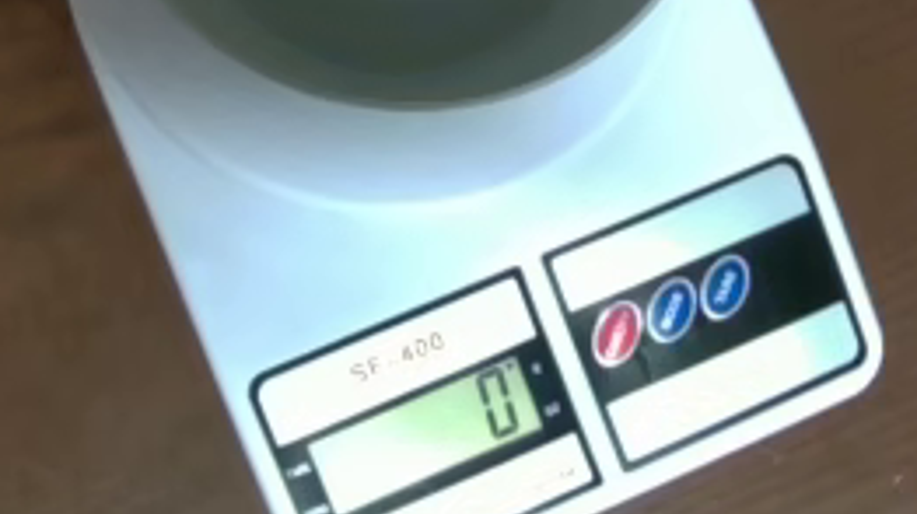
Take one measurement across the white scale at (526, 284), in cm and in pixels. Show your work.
True span ≈ 15.0 cm
Edge pixels: (167, 247), (755, 13)
Apparent span = √((755 − 167)² + (247 − 13)²) = 633 px
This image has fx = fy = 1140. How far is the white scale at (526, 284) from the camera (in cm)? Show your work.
Distance = focal length × true span ÷ apparent span = 1140 × 15.0 ÷ 633 = 27.0 cm
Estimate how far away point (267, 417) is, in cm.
25.6
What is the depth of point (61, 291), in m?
0.274
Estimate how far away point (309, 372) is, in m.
0.257
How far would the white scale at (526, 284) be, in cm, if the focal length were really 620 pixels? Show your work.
Distance = focal length × true span ÷ apparent span = 620 × 15.0 ÷ 633 = 14.7 cm
